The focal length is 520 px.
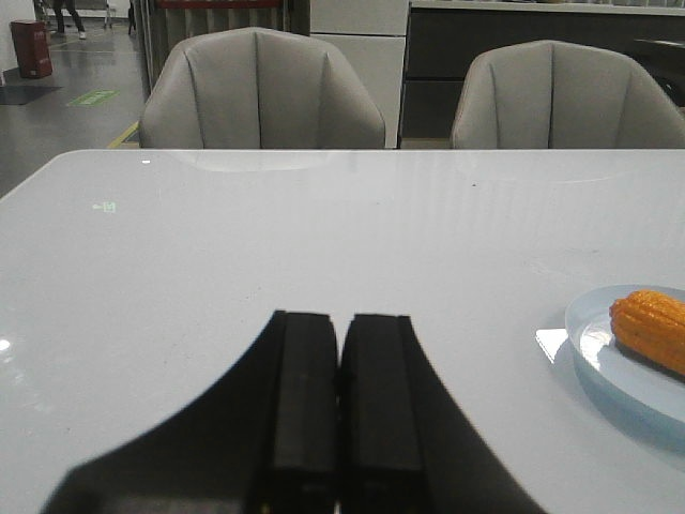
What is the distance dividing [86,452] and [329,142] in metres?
0.905

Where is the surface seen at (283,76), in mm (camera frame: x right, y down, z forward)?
(-132, -342, 1149)

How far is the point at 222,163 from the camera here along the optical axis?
0.833 meters

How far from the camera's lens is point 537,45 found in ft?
3.769

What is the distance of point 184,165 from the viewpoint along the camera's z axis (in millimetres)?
816

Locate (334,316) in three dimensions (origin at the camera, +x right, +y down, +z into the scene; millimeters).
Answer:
(-8, 71, 448)

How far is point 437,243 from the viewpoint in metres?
0.584

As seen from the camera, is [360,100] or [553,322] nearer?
[553,322]

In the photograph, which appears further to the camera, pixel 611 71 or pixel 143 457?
pixel 611 71

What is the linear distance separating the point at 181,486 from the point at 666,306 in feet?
1.382

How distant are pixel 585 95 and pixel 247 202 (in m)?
0.798

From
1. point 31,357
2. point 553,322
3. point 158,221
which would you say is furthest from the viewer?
point 158,221

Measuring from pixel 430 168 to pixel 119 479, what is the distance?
2.627 ft

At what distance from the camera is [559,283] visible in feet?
1.674

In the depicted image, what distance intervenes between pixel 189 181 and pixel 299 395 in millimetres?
705

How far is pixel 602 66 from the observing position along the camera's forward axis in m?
1.098

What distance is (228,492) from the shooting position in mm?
61

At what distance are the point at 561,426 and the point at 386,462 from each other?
31.4 cm

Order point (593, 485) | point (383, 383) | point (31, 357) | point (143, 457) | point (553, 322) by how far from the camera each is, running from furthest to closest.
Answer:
point (553, 322), point (31, 357), point (593, 485), point (383, 383), point (143, 457)

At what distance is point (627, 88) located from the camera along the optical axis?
1.081m

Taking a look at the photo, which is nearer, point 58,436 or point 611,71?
point 58,436

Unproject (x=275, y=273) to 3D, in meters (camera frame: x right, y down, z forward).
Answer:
(-0.066, 0.040, 0.513)

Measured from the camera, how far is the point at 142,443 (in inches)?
2.73
